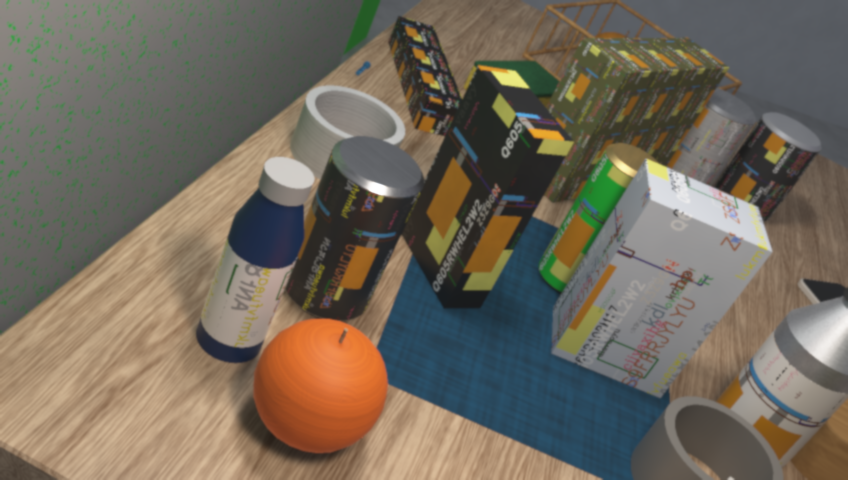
- Tell me how far into the scene the surface at 509,417 sits, measured from the camera. Give it in cm.
= 65.4
- What distance is the can at 353,227 from the camera at? Give it in cm.
= 60.9
- Guess how far the box at 658,279 is from the lens. Give it in cm.
= 67.9
- Now find how far the can at 353,227 is from the box at 658,279. Give it in cm.
= 23.3
- What distance is the surface at 413,219 from the camera at? Give it in cm.
= 76.4
